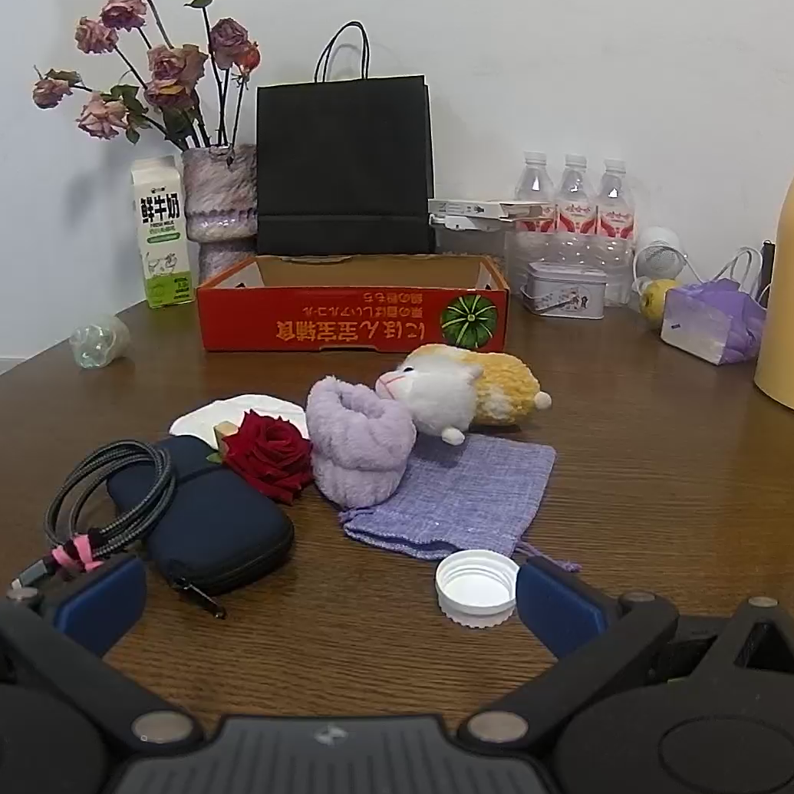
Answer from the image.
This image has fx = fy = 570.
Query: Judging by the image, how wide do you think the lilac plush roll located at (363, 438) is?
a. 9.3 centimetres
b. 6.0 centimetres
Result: b
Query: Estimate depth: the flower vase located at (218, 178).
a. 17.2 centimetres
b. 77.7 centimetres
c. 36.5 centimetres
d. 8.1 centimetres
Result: b
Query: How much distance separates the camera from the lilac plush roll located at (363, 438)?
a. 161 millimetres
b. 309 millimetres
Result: b
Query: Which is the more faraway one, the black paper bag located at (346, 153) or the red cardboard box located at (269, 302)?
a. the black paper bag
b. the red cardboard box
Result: a
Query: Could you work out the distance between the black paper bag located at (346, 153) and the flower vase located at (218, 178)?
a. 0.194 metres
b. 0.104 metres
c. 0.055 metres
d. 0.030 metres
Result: a
